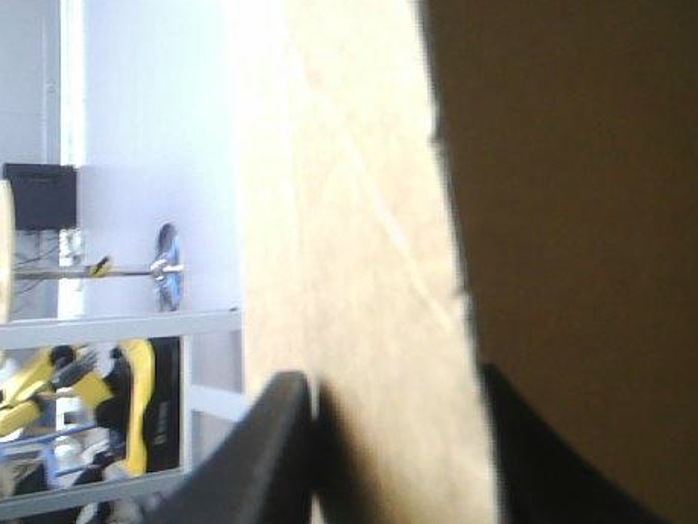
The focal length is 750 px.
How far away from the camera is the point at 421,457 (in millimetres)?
86

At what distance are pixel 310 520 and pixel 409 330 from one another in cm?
4.0

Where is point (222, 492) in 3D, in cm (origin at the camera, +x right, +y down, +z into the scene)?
(-1.3, 2.5, 8.3)

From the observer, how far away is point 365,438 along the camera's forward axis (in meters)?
0.098

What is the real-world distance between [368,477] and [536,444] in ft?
0.071

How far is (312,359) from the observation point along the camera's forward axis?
0.374 ft

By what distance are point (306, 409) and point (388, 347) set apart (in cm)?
1.9

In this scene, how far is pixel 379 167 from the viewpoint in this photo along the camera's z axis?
0.093 meters

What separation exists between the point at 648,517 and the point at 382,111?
54 mm

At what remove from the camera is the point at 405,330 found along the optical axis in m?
0.089

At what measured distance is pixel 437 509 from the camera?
0.274 feet

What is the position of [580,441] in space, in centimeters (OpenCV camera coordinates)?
(5.2, 4.1, 17.2)

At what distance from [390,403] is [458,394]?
1.5 centimetres

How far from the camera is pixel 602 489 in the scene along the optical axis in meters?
0.081

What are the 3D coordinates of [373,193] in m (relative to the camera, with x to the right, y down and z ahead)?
(0.003, -0.009, 0.095)

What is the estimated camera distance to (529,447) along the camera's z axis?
0.090 meters

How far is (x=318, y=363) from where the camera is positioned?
112 mm

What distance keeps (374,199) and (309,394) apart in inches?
1.23
